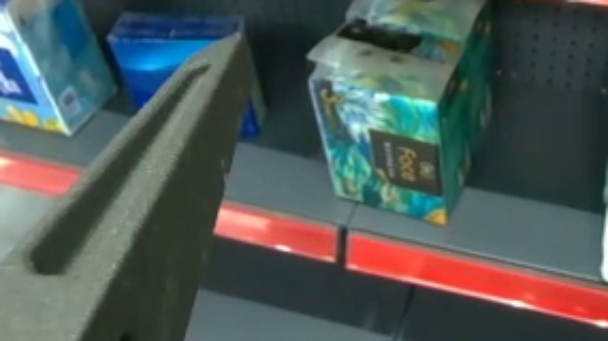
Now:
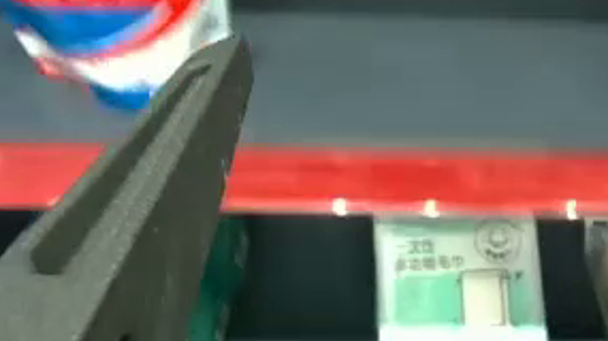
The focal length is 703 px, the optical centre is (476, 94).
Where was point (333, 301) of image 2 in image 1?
[564, 172]
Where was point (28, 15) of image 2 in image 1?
out of view
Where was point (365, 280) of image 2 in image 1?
[597, 159]
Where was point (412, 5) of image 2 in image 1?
out of view
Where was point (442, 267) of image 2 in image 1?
out of view
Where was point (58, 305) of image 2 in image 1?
on the gripper
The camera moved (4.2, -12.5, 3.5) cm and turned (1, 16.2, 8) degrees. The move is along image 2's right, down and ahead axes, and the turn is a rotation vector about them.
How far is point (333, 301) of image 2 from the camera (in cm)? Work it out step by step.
Same point in image 1: (564, 172)
Lens distortion: small
Without the rotation = (564, 172) rotated by (-1, -16.2, -8) degrees = (375, 186)
Disparity in y = 186 − 301 = -115 px
Pixels from centre = 186 − 94 = 92 px
Depth = (focal length × move down − pixels from centre × move ahead) / disparity = (703 × (-12.5) − 92 × 3.5) / (-115) = (-8787.5 − 322) / (-115) = -9109.5 / (-115) = 79.2 cm
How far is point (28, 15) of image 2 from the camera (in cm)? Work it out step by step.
Same point in image 1: out of view, so can't triangulate
Depth by eye ≈ 40.1 cm
